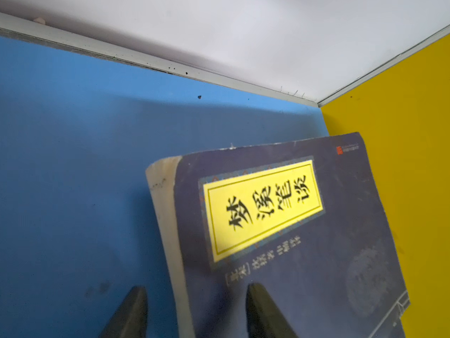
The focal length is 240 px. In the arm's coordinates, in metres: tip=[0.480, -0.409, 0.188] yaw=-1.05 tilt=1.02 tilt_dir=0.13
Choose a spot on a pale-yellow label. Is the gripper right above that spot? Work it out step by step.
Pale-yellow label: pixel (257, 203)
Where the gripper would land: (191, 299)
Gap right in the image ≈ 0.024 m
Gap up in the image ≈ 0.036 m
Image right, in the arm's axes = (cos(yaw), sin(yaw)) = (cos(-1.05), sin(-1.05)) = (0.498, -0.867)
Image up, in the arm's axes = (-sin(yaw), cos(yaw)) = (0.867, 0.498)
Move = gap right × image right + gap up × image up = 0.024 × (0.498, -0.867) + 0.036 × (0.867, 0.498) = (0.043, -0.003) m
New position = tip + move = (0.480, -0.409) + (0.043, -0.003) = (0.523, -0.412) m
Length of the move = √(0.043² + (-0.003)²) = 0.043 m
Lined up (within 0.02 m)? 0.043 ≥ 0.02, so no
